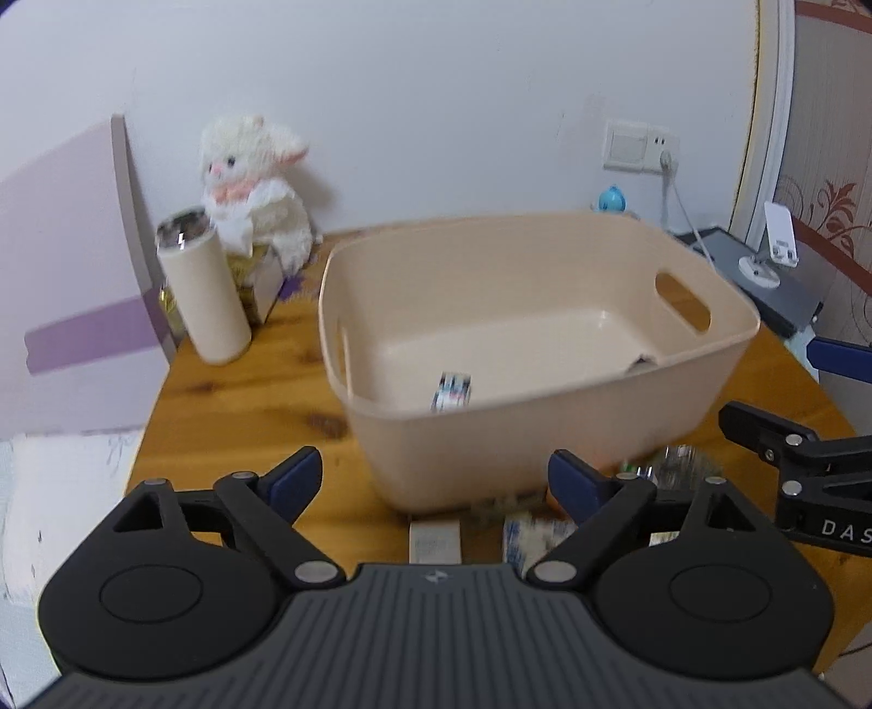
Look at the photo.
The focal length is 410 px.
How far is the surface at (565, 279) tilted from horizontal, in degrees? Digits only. 84
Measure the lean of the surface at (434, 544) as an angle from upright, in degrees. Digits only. 89
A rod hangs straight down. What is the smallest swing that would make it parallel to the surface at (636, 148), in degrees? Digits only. 1
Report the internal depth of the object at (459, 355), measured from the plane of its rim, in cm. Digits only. 11.4
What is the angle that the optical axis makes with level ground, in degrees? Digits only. 41
